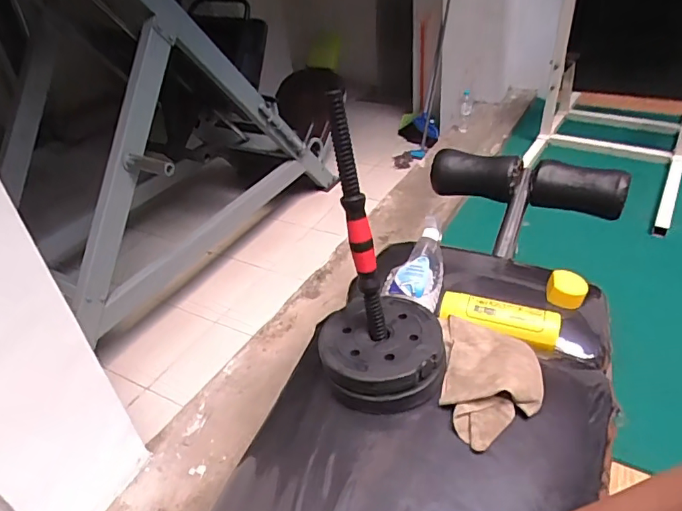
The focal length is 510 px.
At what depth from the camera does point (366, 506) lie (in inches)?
23.05

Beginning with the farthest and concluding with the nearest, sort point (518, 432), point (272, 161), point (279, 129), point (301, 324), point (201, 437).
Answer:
point (272, 161)
point (279, 129)
point (301, 324)
point (201, 437)
point (518, 432)

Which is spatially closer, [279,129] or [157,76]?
[157,76]

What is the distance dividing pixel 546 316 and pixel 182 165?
1.926m

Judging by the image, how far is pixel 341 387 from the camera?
68.1 cm

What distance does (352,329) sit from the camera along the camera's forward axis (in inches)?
28.97

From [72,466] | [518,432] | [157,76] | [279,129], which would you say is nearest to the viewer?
[518,432]

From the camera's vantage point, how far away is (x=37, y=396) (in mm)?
1000

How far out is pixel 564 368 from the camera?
76.1 cm

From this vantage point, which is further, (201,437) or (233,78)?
(233,78)

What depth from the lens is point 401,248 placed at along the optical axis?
1.079 meters

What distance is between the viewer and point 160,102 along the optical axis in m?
2.272

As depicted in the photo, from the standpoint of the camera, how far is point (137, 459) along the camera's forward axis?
1.293 m

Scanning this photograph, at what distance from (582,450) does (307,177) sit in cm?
214.6

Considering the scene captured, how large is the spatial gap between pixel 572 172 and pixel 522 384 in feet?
2.404

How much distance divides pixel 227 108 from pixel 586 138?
1.627 metres

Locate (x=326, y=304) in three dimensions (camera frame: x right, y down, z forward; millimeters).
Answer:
(-50, 169, 1769)

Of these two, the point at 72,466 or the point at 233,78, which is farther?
the point at 233,78

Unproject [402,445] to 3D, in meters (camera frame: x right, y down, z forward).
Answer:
(0.077, 0.237, 0.635)

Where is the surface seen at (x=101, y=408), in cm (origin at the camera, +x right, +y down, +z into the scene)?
(-53.6, 34.1, 113.8)

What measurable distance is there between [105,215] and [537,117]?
1997mm

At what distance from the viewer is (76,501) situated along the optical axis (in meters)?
1.158

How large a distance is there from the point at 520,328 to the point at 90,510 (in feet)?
3.544
